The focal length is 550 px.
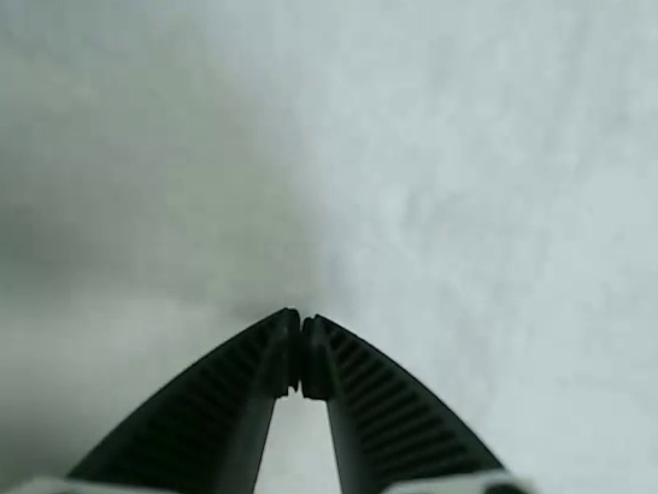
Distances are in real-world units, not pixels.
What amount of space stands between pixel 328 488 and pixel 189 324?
0.225 feet

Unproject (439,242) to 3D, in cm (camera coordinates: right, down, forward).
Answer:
(2.6, -0.1, 13.0)

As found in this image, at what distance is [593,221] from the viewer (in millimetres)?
128

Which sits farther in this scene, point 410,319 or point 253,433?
point 410,319

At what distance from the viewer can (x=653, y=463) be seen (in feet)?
0.52

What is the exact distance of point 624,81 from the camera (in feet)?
0.38

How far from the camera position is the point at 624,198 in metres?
0.12

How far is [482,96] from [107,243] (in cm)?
9.1

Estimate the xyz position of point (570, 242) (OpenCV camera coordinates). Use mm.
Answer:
(57, -1, 130)

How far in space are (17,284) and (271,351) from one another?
0.227 feet

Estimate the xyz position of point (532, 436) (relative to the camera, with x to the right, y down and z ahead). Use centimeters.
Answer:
(5.8, 5.4, 15.7)

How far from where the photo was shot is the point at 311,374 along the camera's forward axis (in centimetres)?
12.0

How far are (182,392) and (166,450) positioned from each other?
0.57 inches

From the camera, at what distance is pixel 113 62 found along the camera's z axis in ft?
0.37

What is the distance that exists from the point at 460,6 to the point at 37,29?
3.34 inches

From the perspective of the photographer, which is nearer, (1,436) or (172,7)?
(172,7)

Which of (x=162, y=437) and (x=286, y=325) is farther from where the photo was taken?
(x=286, y=325)

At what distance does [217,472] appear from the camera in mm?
83

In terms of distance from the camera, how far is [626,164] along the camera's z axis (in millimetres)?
122

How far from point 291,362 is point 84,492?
0.186 ft

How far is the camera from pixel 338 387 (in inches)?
4.07
